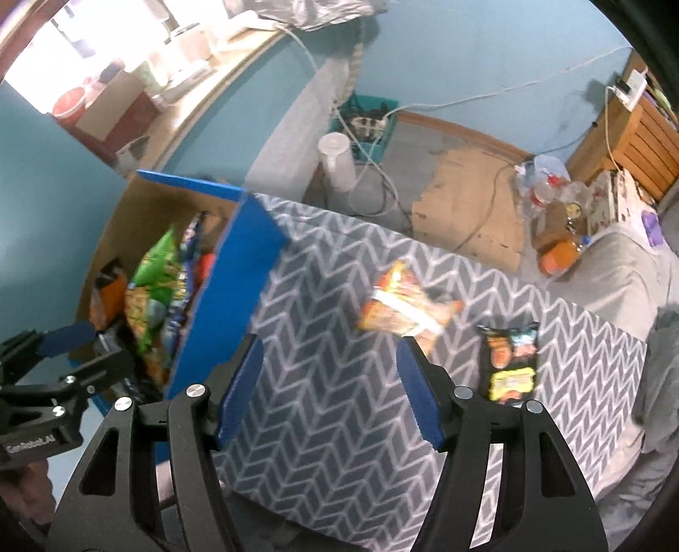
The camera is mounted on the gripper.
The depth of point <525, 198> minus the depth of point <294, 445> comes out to 24.8 in.
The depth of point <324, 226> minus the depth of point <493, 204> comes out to -26.1 in.
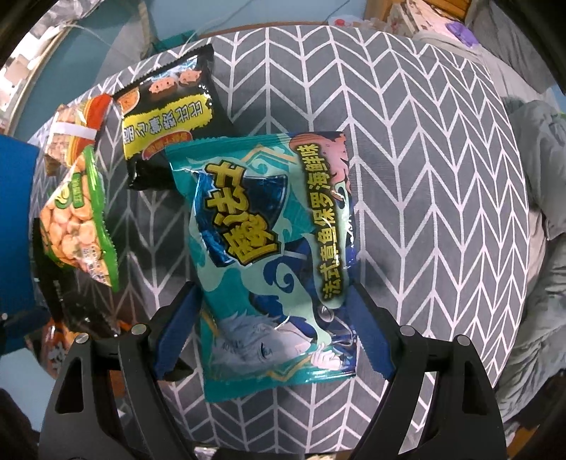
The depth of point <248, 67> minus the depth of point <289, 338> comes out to 1.1 in.
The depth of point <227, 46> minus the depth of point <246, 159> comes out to 1.3 in.
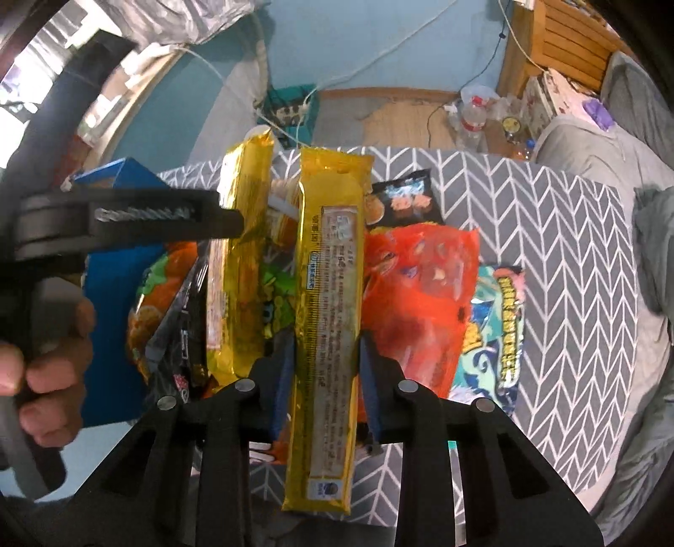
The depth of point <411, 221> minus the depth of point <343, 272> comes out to 3.2 in.
